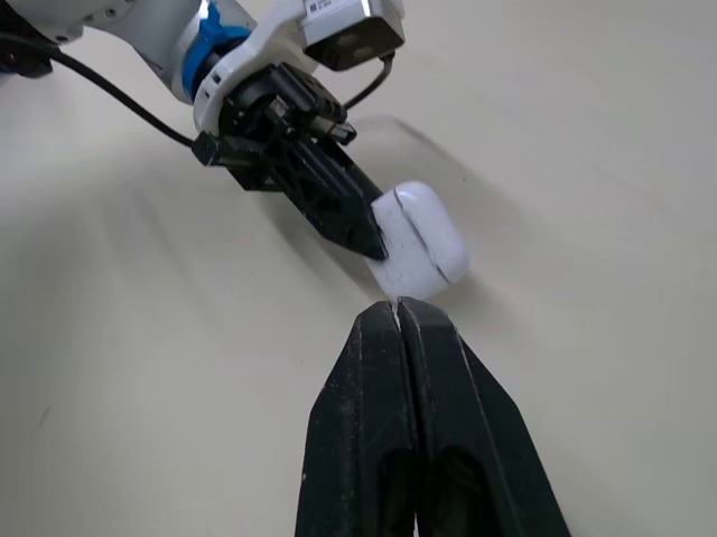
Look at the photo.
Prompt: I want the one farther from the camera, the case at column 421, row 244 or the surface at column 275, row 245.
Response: The surface at column 275, row 245 is further.

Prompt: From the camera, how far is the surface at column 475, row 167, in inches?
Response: 11.7 inches or so.

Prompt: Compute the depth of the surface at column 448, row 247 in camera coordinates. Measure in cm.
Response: About 19.0 centimeters from the camera.

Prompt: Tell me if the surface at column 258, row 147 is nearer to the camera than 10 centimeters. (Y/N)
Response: N.

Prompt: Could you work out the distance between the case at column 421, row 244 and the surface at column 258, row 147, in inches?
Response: Looks like 3.5 inches.

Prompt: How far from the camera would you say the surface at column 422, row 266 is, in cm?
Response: Its depth is about 19.4 centimeters.

